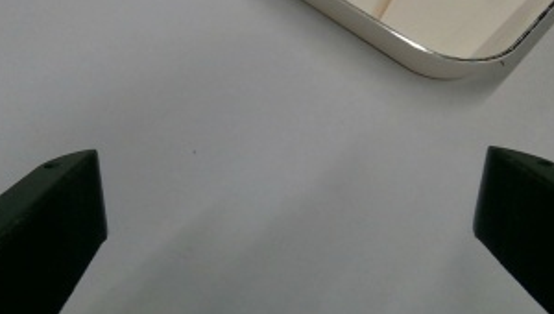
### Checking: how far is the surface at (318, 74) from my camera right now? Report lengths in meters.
0.172 meters

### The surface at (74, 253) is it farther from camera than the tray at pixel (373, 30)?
No

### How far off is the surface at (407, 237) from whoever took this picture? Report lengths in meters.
0.140 meters

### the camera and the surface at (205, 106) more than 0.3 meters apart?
No

